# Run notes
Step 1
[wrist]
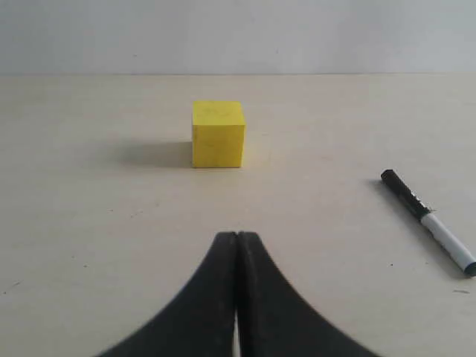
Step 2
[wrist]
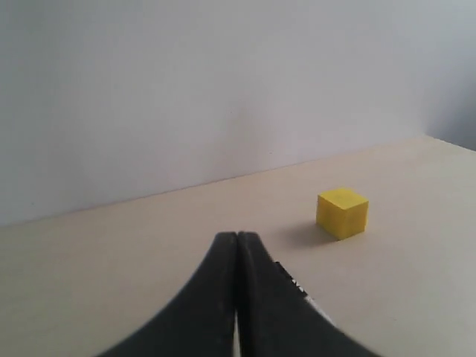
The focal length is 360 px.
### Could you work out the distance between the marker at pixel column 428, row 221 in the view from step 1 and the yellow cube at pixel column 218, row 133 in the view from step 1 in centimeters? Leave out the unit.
23.9

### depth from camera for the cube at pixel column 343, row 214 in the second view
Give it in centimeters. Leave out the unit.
60.2

